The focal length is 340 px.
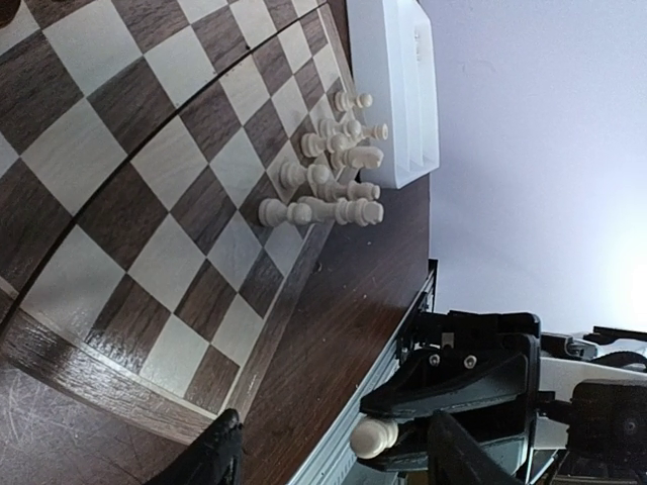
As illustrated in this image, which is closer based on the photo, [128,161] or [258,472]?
[128,161]

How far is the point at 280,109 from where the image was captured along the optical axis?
0.613 ft

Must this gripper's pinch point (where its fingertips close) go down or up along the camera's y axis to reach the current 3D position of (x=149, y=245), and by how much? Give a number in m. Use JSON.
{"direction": "up", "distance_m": 0.056}

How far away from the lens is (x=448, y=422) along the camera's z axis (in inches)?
3.24

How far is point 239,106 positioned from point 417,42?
0.486 metres

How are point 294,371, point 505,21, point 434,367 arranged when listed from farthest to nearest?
point 505,21 → point 294,371 → point 434,367

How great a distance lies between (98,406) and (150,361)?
1.18 inches

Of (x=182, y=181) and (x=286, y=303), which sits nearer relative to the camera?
(x=182, y=181)

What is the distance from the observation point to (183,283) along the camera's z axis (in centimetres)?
13.8

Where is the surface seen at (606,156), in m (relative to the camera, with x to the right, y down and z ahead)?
(0.593, -0.210, 0.556)

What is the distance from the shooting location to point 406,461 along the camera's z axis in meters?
0.109

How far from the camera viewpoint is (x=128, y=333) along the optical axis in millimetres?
113

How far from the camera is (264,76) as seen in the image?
0.169m

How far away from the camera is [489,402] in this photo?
0.126m

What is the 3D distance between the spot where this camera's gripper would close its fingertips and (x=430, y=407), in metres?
0.043

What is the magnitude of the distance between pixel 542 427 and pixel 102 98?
250 mm

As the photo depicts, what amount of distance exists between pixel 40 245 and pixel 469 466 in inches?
5.27

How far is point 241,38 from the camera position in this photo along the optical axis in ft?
0.484

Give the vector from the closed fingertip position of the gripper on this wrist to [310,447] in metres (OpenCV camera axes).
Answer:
(-0.024, 0.148, 0.220)

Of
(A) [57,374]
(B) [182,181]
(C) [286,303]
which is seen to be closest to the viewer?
(A) [57,374]

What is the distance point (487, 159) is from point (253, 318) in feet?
2.235

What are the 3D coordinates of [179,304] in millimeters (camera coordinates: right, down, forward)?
(-67, 22, 137)

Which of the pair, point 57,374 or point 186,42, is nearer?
point 57,374

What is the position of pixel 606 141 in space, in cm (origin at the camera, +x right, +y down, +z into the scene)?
(59.1, -24.0, 54.8)

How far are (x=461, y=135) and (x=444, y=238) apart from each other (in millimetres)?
247

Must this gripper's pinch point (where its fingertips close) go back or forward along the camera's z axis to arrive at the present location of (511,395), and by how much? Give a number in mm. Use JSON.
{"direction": "forward", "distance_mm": 37}

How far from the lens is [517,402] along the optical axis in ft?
0.444
